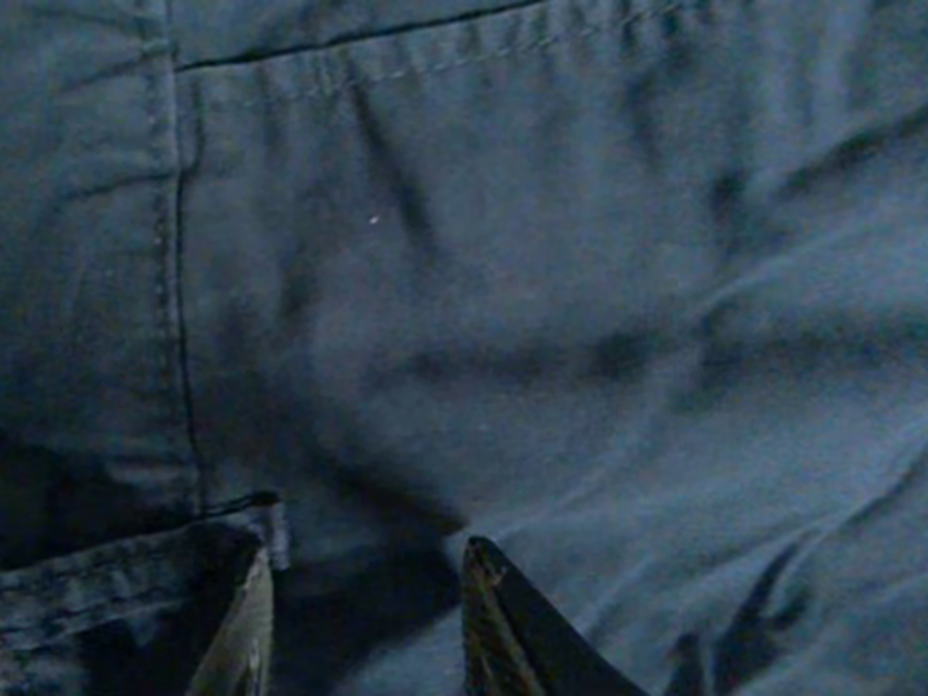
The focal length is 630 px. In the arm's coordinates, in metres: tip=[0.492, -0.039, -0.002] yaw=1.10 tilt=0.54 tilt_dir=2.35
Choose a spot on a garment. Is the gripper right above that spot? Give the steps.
Garment: at (333, 283)
Going straight down, the gripper lands at: (359, 559)
Offset right in the picture ≈ -0.006 m
Offset up in the picture ≈ 0.044 m
Picture right, in the arm's axes = (cos(yaw), sin(yaw)) = (cos(1.10), sin(1.10)) = (0.454, 0.891)
Picture up, in the arm's axes = (-sin(yaw), cos(yaw)) = (-0.891, 0.454)
Move = offset right × picture right + offset up × picture up = -0.006 × (0.454, 0.891) + 0.044 × (-0.891, 0.454) = (-0.042, 0.015) m
Target = tip + move = (0.492, -0.039) + (-0.042, 0.015) = (0.450, -0.024) m
Length of the move = √((-0.042)² + 0.015²) = 0.045 m
Lined up (within 0.02 m)? 0.045 ≥ 0.02, so no
